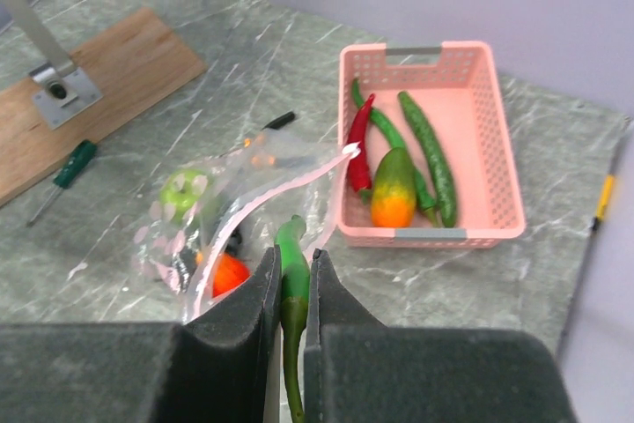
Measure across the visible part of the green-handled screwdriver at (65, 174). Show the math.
Real span: about 15.4 cm
Opposite edges: (27, 222), (91, 143)
Span in the image = sqrt((91 - 27)^2 + (222 - 143)^2) = 102 px
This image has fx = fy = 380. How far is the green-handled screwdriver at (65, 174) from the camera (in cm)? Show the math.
Depth = focal length * real span / span in the image = 380 * 15.4 / 102 = 57.4 cm
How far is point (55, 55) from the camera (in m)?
0.59
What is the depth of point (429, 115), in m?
0.59
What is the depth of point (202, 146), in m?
0.61
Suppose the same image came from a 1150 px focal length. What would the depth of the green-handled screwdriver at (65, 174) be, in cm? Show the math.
Depth = focal length * real span / span in the image = 1150 * 15.4 / 102 = 173.6 cm
